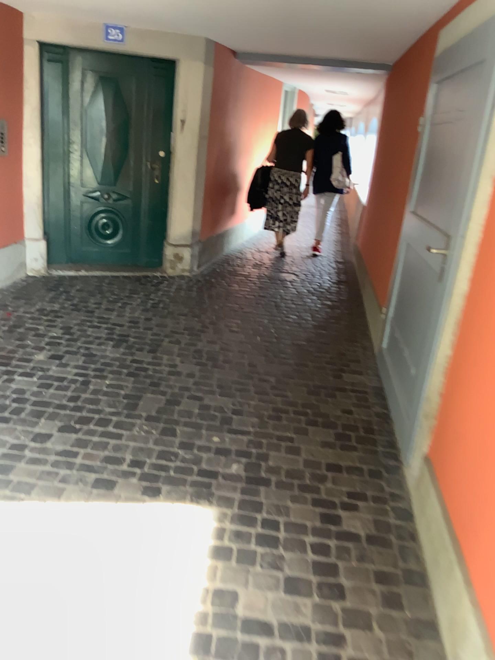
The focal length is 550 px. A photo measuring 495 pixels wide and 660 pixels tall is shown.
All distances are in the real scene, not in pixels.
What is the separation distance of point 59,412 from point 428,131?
8.44ft

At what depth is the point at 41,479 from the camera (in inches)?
88.3

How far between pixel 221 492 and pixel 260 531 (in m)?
0.26

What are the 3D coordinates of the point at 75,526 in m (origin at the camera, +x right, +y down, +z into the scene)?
(-0.63, 0.75, 2.01)

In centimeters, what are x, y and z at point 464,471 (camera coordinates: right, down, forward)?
(73, 50, 184)

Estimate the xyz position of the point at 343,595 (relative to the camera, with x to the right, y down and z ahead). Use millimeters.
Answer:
(326, 923, 1846)

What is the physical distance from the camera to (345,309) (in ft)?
15.3

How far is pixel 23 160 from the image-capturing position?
14.5 ft

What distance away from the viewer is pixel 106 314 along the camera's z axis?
4137 mm

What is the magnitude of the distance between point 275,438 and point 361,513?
625 mm

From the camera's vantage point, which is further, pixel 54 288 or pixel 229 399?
pixel 54 288

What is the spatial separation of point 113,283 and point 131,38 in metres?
2.09

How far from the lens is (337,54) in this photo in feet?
15.1

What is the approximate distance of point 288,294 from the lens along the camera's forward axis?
495 cm

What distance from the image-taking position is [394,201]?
15.6 feet

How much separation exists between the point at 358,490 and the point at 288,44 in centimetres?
369

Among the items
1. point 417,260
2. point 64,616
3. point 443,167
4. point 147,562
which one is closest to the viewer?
point 64,616

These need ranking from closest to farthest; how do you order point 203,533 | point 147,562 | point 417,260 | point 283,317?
point 147,562
point 203,533
point 417,260
point 283,317

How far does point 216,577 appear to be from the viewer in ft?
6.14

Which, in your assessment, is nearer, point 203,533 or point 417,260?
point 203,533

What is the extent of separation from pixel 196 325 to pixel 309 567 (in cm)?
239

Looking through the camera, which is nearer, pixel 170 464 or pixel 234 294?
pixel 170 464

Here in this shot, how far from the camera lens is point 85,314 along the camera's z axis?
4094 millimetres
